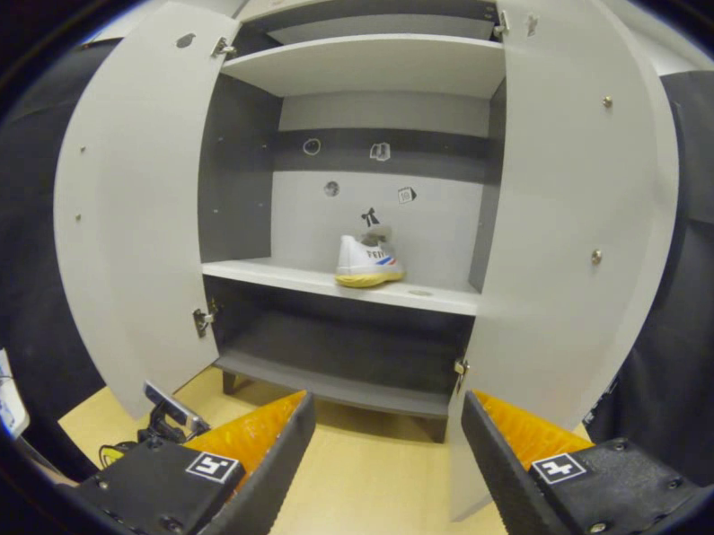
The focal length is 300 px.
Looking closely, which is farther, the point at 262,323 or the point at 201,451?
the point at 262,323

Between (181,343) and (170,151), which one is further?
(181,343)

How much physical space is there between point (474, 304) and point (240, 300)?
0.48 metres

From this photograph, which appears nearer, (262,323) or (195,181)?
(195,181)

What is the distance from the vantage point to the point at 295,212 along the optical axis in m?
0.69

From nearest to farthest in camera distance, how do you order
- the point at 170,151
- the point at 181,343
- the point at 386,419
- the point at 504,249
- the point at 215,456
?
the point at 215,456, the point at 504,249, the point at 170,151, the point at 181,343, the point at 386,419

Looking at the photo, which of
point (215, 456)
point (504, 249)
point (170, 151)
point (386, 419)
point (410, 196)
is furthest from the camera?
point (410, 196)

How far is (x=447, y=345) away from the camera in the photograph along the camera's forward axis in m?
0.61

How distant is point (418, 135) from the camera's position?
1.841 ft

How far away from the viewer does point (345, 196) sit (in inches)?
25.49

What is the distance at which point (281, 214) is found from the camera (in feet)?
2.30

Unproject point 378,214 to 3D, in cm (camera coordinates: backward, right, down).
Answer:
(-64.0, 4.7, -13.5)

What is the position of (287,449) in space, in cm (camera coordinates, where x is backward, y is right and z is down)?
(-9.6, -3.2, 8.6)

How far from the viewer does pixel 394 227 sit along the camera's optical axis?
2.094ft

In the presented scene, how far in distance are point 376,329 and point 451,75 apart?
0.66 metres

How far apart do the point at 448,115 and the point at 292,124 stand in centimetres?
37.2

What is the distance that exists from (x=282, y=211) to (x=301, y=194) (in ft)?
0.23

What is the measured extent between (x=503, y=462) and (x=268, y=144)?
746 millimetres

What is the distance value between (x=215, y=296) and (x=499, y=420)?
536mm

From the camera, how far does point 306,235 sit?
2.301 ft

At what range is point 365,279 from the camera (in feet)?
1.37

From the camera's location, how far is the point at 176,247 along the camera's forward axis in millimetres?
402

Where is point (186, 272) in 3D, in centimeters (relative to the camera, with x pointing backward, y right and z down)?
(-43.0, -29.2, 0.4)
